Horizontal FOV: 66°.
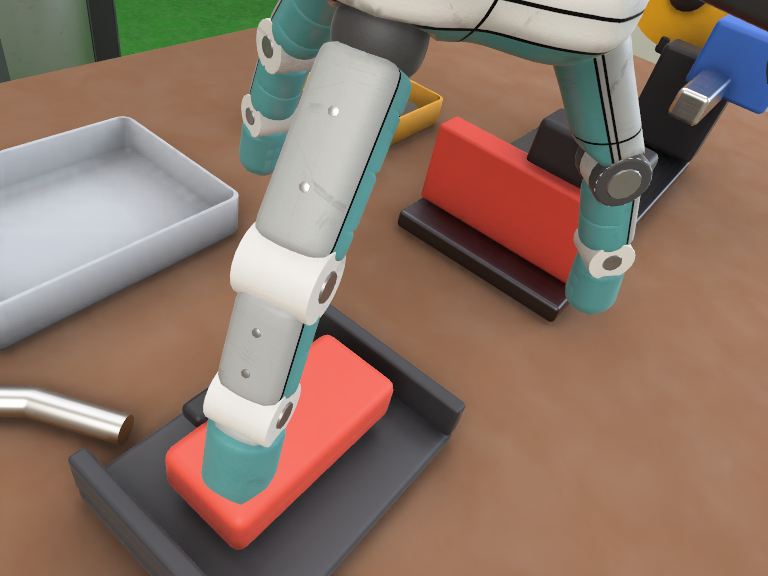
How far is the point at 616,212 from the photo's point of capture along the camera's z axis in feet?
0.61

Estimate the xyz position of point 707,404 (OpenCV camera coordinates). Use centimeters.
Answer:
(19.5, 7.0, 35.7)

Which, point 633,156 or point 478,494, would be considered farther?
point 478,494

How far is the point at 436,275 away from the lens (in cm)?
39.7

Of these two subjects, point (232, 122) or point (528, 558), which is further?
point (232, 122)

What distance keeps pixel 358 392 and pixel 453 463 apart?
0.07m

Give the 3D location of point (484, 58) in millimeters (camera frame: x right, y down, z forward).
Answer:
(119, -271, 701)

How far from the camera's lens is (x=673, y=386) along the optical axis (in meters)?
0.36

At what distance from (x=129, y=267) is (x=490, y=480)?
0.732 feet

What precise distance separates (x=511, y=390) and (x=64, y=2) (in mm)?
741

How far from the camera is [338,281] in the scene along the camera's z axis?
5.06 inches

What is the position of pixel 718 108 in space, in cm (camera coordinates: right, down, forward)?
(29.4, -15.8, 52.0)

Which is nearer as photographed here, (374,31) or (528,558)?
(374,31)

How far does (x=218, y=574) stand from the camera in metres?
0.23

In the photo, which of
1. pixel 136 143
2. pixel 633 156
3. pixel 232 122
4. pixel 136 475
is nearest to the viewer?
pixel 633 156

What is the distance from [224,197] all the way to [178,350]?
0.11 m

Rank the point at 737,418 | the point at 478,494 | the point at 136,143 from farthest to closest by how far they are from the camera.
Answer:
the point at 136,143
the point at 737,418
the point at 478,494

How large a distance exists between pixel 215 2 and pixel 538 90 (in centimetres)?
255.5

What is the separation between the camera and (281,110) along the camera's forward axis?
0.22 metres

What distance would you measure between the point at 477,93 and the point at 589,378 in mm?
375

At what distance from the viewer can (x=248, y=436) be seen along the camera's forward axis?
131 mm

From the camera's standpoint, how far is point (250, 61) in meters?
0.58

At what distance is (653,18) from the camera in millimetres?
560
